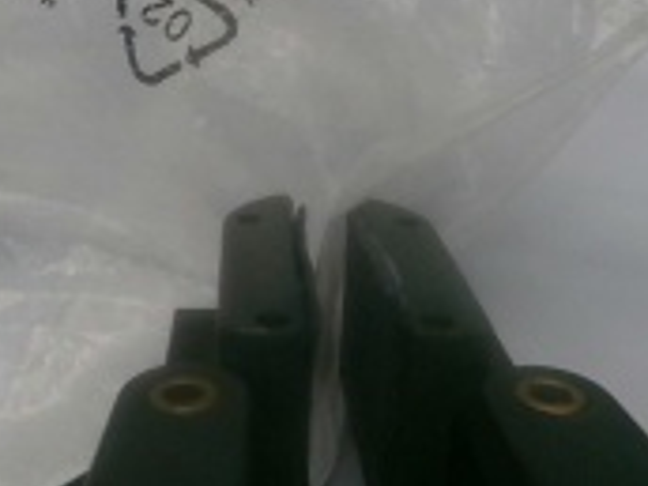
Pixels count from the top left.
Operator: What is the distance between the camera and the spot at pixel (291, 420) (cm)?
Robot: 7.9
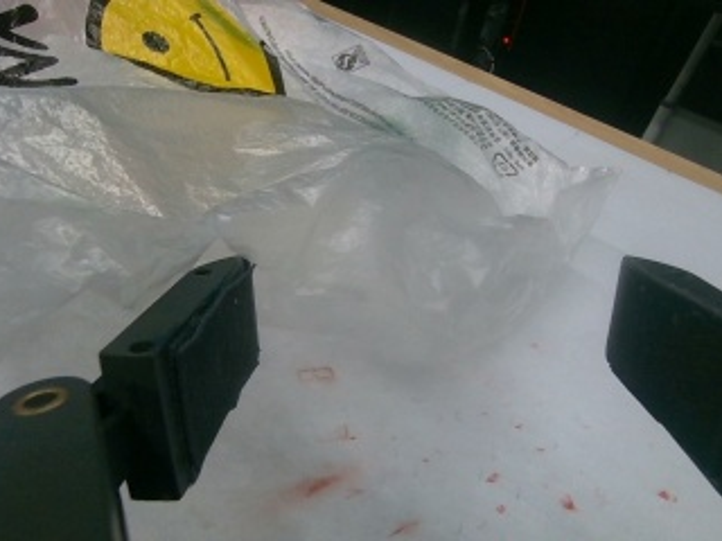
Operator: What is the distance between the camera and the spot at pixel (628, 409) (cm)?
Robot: 19.6
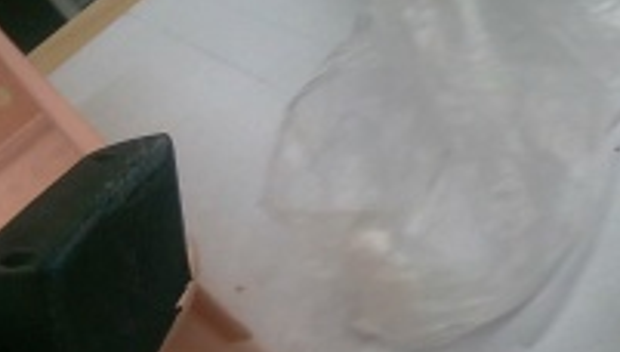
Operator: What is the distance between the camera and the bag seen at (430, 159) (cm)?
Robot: 22.7
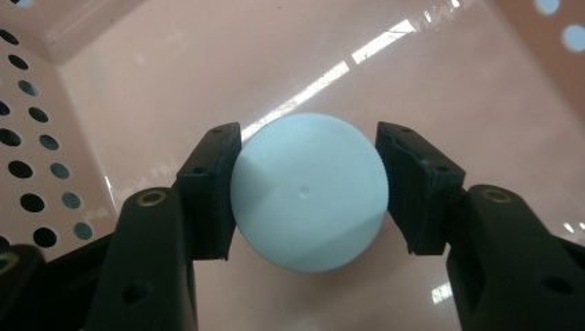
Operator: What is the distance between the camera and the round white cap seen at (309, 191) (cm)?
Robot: 7.1
